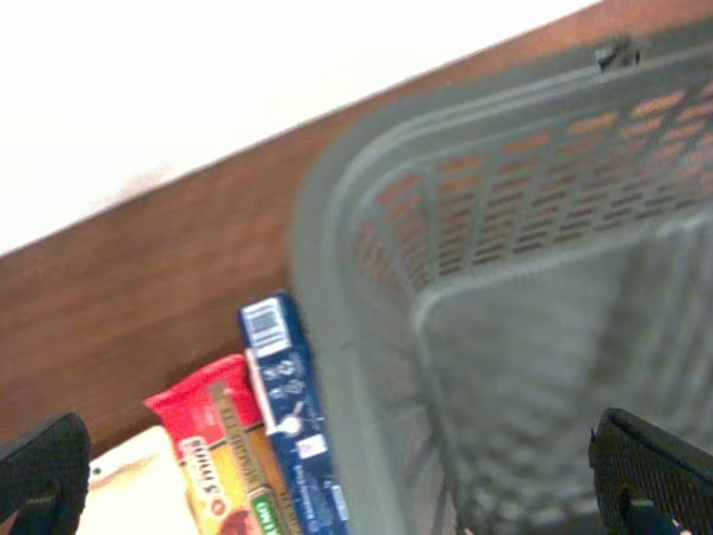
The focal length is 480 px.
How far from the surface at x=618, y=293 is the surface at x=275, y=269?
33.1 cm
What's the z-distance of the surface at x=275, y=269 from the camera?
51.0 cm
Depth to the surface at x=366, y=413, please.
19.6 cm
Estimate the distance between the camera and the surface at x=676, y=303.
42.2 cm
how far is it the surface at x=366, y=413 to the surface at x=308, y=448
21.5 cm
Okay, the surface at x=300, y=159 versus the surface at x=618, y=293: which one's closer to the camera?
the surface at x=618, y=293
